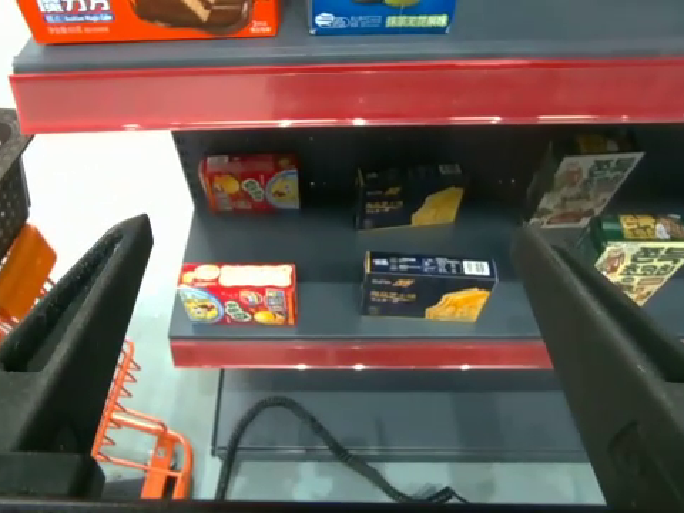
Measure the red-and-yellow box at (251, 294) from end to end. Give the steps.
Actual size ~ 15.1 cm
Edge pixels: (178, 294), (295, 294)
Size in pixels = 295 - 178 = 117 px
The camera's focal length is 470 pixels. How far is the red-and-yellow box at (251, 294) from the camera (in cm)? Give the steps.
Depth = focal length * actual size / size in pixels = 470 * 15.1 / 117 = 60.7 cm
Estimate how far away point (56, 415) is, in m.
0.08
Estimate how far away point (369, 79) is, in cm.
29.8
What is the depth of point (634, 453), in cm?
7.9
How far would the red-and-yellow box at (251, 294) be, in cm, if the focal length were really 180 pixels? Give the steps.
Depth = focal length * actual size / size in pixels = 180 * 15.1 / 117 = 23.2 cm
